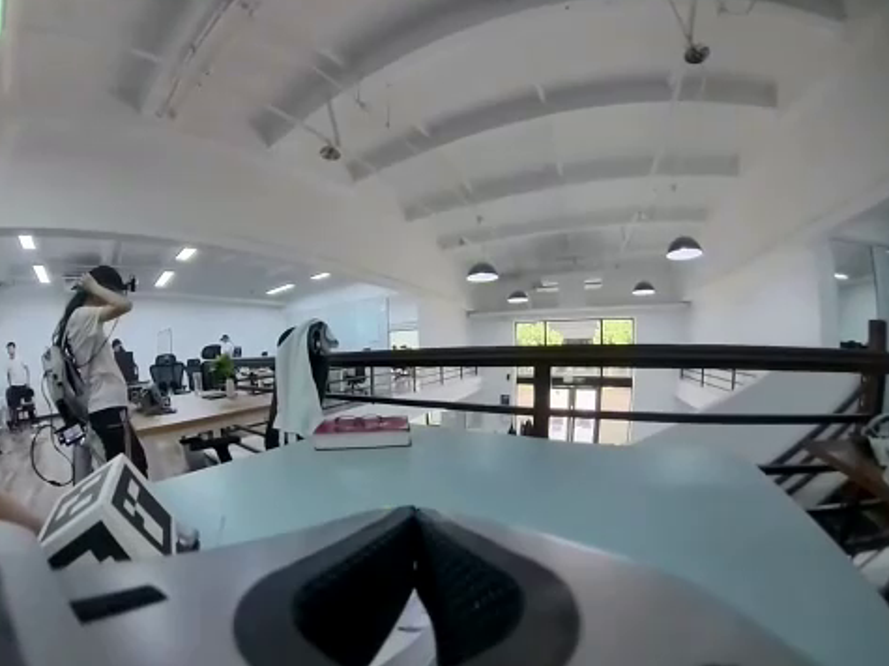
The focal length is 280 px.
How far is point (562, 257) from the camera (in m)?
6.152
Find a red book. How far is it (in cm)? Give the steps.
Position in the image: (362, 429)
Endpoints: (315, 433), (408, 433)
Apparent span = 408 − 315 = 93 px
Physical span ≈ 28.0 cm
Depth = focal length × physical span / apparent span = 280 × 28.0 / 93 = 84.3 cm
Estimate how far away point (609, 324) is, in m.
5.946
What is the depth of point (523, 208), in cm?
507.3
